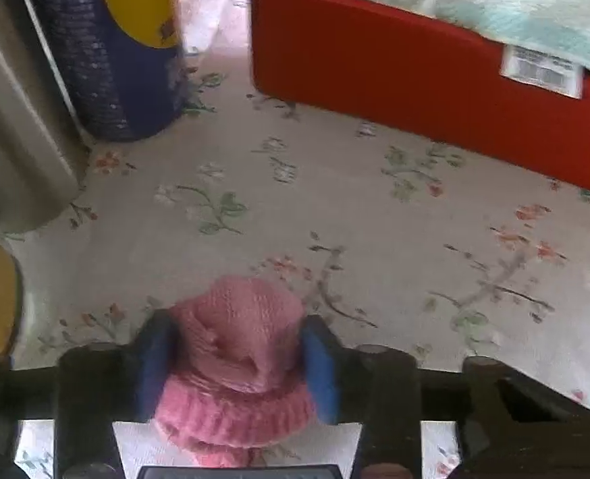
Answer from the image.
Give the 3D distance separating the pink knitted sock near (235, 357) and the spot at pixel (489, 384). Use cm. -> roughly 7.0 cm
Give the 3D distance separating the spot at pixel (269, 89) and the spot at pixel (587, 379). Use cm. -> roughly 19.5 cm
Give the 3D distance separating the spot at pixel (440, 100) and the spot at pixel (284, 148). Use cm. -> roughly 7.0 cm
Give the 3D distance separating the spot at pixel (422, 355) and the spot at pixel (148, 477). Use cm. -> roughly 14.7 cm
is the pink knitted sock near (235, 357) behind the spot at pixel (587, 379) depth-wise -> no
Is the separation between the spot at pixel (148, 477) and the camera under 8 cm? -> yes
How far into the scene is the spot at pixel (422, 355), counting from the camera? Use cm. -> roughly 19.0 cm
